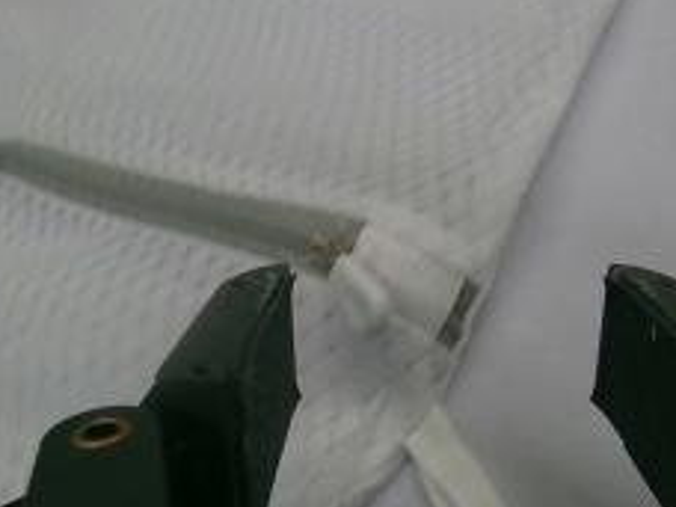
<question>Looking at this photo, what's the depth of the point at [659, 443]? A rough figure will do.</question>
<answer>8cm</answer>
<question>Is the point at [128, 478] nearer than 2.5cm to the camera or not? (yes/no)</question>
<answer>No</answer>
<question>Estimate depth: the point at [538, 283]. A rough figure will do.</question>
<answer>16cm</answer>
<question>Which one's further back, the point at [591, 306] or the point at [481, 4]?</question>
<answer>The point at [481, 4]</answer>
